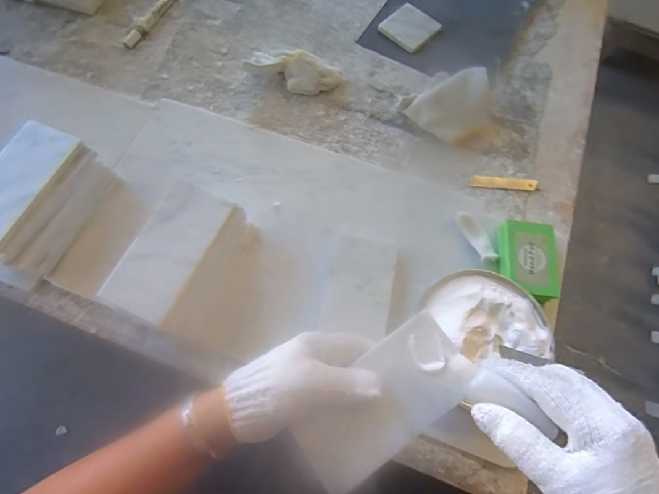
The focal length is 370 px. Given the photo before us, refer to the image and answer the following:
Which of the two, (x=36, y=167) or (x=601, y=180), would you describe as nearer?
(x=36, y=167)

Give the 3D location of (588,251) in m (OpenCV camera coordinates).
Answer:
(0.928, 0.014, 1.320)

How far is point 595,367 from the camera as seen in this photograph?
1.251 m

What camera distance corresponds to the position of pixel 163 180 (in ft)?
1.666

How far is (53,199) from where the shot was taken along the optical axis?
0.423m

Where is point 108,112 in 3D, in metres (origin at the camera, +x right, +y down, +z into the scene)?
(-0.324, -0.198, 0.542)

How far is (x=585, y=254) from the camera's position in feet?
4.330

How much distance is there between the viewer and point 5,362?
3.618ft

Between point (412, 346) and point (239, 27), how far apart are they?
59.4 cm

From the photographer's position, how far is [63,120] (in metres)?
0.527

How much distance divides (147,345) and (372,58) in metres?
0.537

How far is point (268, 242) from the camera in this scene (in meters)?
0.472

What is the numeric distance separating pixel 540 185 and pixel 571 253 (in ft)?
3.258

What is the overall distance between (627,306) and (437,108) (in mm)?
1179

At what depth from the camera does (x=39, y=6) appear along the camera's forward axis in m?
0.620

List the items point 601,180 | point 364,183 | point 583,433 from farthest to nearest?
1. point 601,180
2. point 364,183
3. point 583,433

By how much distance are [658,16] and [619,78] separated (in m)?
0.237

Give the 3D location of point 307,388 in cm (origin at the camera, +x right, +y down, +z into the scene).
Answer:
(-1.7, 10.9, 28.5)

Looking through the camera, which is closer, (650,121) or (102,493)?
(102,493)

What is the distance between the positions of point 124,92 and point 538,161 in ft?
2.075

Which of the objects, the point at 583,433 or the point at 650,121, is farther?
the point at 650,121

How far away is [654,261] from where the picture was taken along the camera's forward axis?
1.313 meters

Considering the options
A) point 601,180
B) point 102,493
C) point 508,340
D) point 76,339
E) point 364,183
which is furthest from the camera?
point 601,180
